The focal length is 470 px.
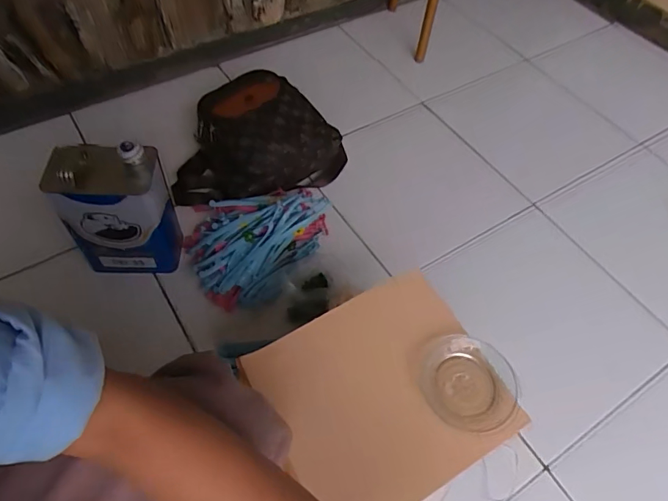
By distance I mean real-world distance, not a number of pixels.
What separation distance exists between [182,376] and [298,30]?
1.11 m

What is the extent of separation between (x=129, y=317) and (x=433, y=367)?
56.9 cm

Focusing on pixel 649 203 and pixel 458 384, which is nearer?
pixel 458 384

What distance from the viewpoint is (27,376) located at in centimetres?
23.6

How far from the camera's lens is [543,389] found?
0.86 meters

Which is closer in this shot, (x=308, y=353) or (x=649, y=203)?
(x=308, y=353)

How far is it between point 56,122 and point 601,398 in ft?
4.10

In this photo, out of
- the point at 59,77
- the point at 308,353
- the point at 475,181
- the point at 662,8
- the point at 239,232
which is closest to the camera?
the point at 308,353

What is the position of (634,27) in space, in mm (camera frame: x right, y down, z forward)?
(860, -642, 1395)

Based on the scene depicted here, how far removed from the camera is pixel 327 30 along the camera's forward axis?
4.245 feet

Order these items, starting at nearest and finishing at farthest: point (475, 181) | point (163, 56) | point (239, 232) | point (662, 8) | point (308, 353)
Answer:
point (308, 353) → point (239, 232) → point (163, 56) → point (475, 181) → point (662, 8)

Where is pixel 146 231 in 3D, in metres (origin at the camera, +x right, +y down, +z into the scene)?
(-0.313, -0.032, 0.768)

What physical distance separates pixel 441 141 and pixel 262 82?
18.96 inches

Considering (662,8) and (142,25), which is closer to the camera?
(142,25)

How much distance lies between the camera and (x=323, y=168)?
39.87 inches

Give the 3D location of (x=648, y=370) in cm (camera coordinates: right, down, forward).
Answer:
(54.1, 20.7, 84.0)

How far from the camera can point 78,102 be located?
1.03m

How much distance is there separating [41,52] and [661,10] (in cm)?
159.5

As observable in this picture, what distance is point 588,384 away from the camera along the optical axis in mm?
855

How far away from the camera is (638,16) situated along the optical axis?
4.545 ft

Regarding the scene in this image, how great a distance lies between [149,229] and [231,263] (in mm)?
155

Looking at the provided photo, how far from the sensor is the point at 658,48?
1.39 metres

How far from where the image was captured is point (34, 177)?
110.1 centimetres
